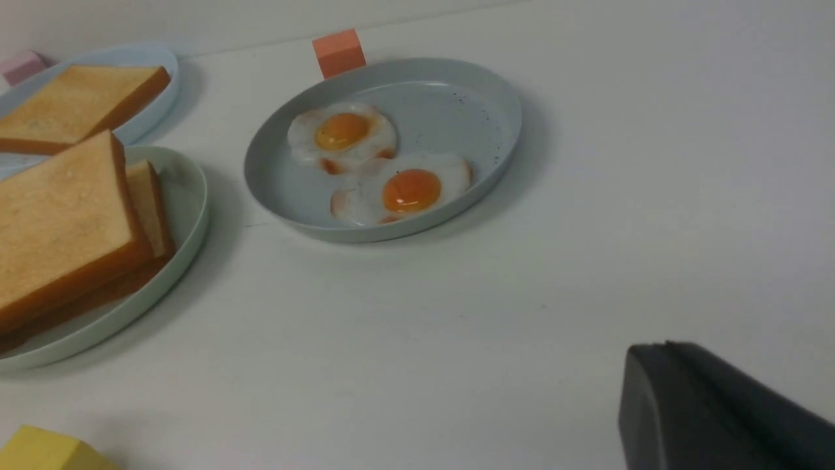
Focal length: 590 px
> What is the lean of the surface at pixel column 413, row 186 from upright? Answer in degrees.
84
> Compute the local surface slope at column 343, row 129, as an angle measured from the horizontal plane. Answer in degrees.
6
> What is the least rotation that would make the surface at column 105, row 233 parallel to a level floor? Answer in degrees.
8
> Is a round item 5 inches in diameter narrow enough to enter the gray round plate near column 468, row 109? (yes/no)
Yes
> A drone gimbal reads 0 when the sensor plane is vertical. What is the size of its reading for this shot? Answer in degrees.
43
